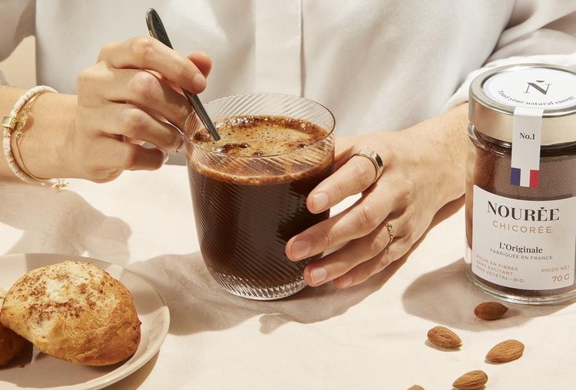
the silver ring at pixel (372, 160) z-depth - 67cm
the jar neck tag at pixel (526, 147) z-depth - 62cm
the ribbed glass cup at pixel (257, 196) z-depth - 63cm
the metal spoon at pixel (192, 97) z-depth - 67cm
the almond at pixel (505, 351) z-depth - 62cm
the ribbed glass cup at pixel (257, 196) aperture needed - 7cm
